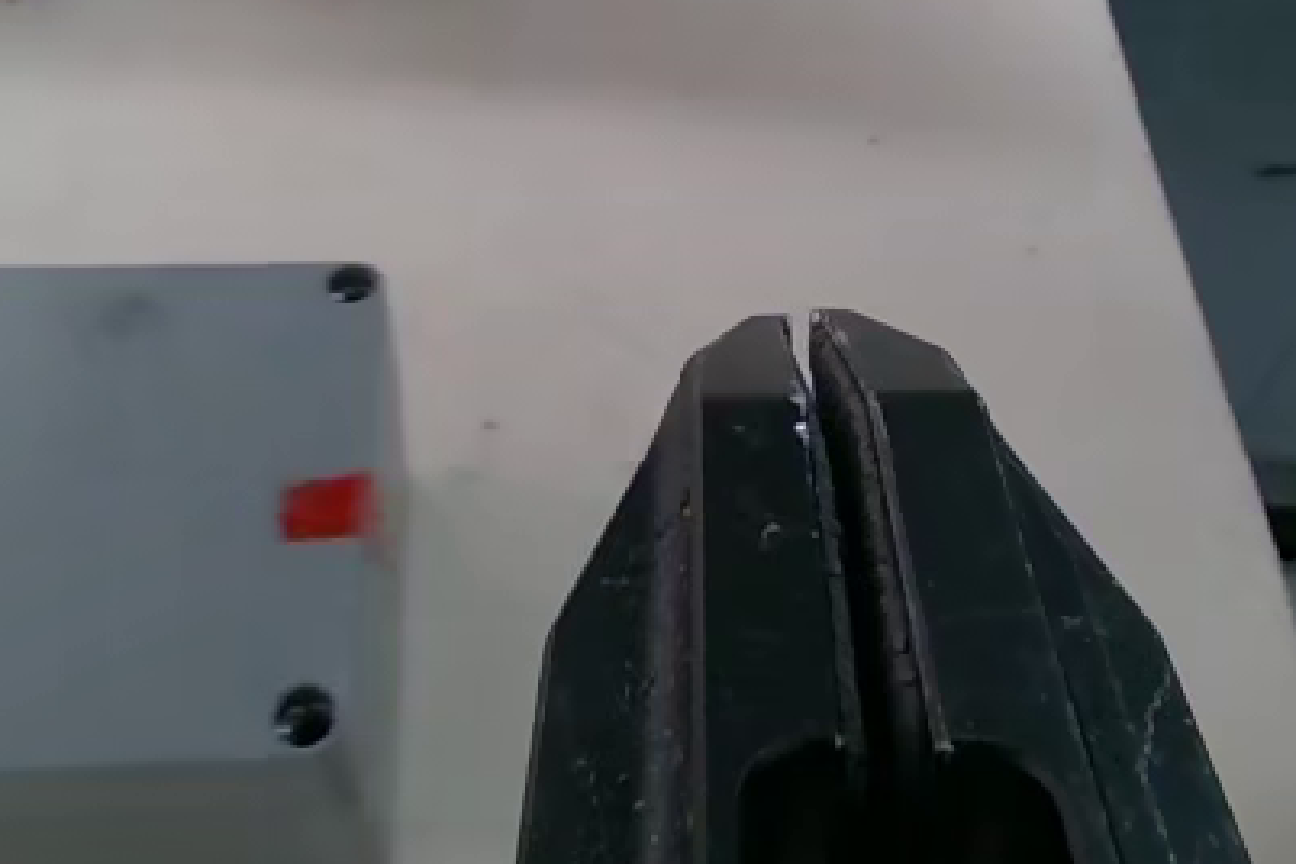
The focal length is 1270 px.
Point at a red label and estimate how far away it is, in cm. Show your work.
Location: (327, 510)
Edge pixels: (280, 512), (376, 504)
Size in pixels = √((376 − 280)² + (512 − 504)²) = 96 px
Physical size ≈ 1.2 cm
Depth = focal length × physical size ÷ size in pixels = 1270 × 1.2 ÷ 96 = 15.9 cm
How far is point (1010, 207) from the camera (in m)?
0.29
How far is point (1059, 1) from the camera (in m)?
0.35
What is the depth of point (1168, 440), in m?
0.25
